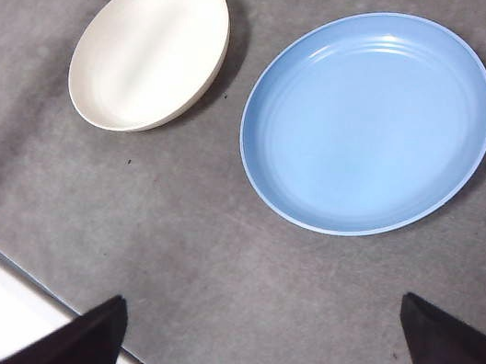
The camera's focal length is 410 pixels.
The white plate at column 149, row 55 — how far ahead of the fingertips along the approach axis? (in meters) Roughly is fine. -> 0.40 m
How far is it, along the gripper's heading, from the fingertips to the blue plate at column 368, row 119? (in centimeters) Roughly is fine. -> 25 cm
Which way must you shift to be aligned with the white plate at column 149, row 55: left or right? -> Left
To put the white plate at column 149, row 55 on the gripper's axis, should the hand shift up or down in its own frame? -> Up
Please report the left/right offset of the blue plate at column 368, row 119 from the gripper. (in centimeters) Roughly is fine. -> 9 cm right
